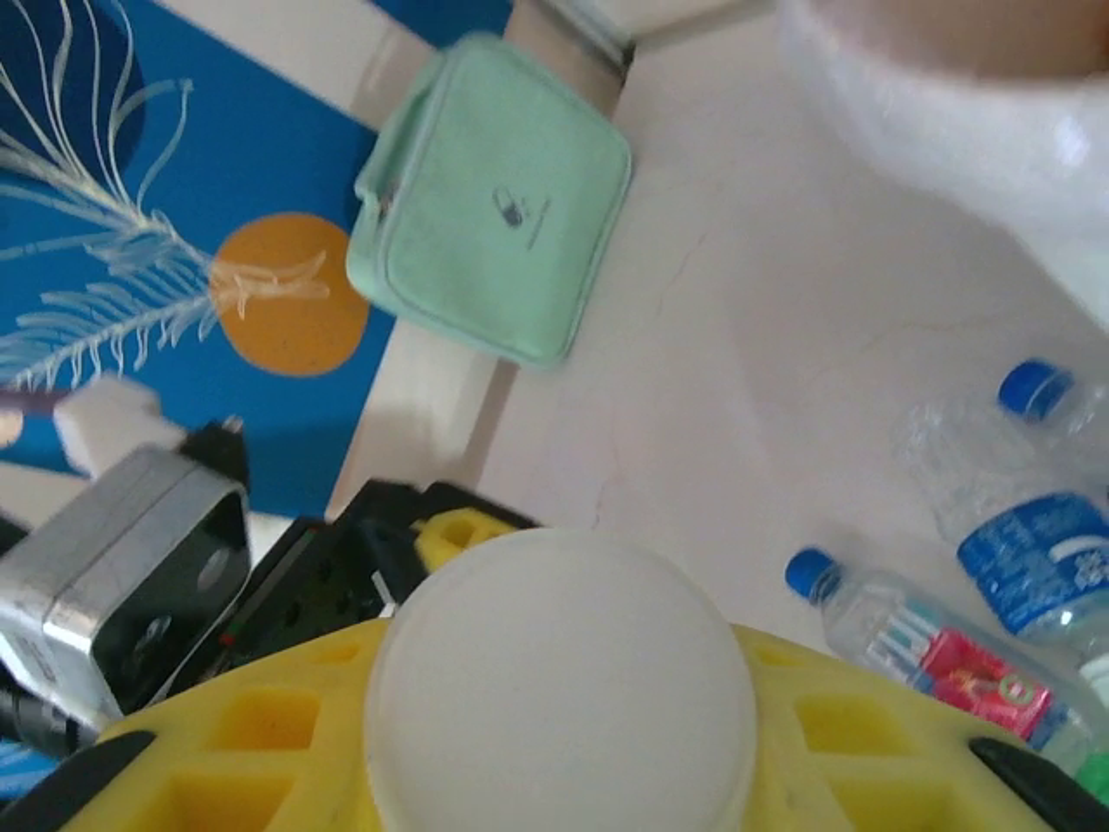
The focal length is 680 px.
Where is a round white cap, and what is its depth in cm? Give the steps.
Location: (560, 685)
Endpoints: (371, 681), (749, 681)
Apparent span = 749 − 371 = 378 px
True span ≈ 4.0 cm
Distance = focal length × true span / apparent span = 680 × 4.0 / 378 = 7.2 cm
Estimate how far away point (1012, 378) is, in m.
0.354
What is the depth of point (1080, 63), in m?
0.310
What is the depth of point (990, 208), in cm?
16.6
